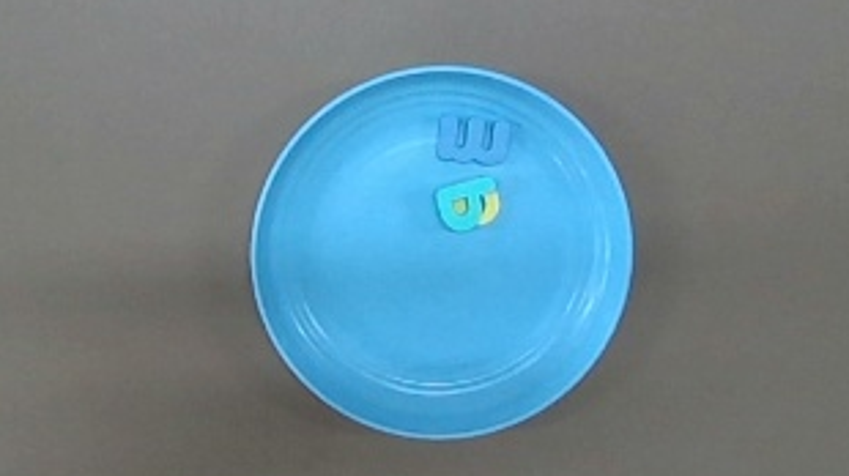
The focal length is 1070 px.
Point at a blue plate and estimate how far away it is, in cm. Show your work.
Pixel: (442, 236)
Edge pixels: (308, 385), (576, 118)
Size in the image = √((576 - 308)² + (385 - 118)²) = 378 px
Real size ≈ 19.7 cm
Distance from the camera = focal length · real size / size in the image = 1070 · 19.7 / 378 = 55.8 cm
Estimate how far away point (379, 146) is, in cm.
56.0
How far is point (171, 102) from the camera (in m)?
0.56
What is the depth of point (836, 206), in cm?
57.1
